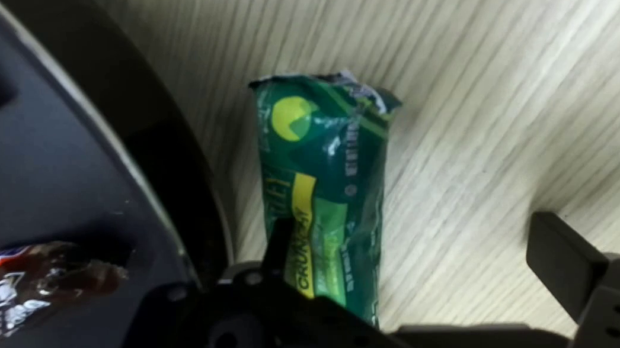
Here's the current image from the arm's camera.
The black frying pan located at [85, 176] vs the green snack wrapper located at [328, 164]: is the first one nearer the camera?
No
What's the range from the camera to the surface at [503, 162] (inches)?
6.0 inches
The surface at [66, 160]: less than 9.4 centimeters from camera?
No
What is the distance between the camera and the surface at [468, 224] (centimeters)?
16.7 centimeters
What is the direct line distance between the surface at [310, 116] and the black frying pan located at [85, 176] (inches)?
4.5 inches
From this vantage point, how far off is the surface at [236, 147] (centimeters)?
17.5 centimeters
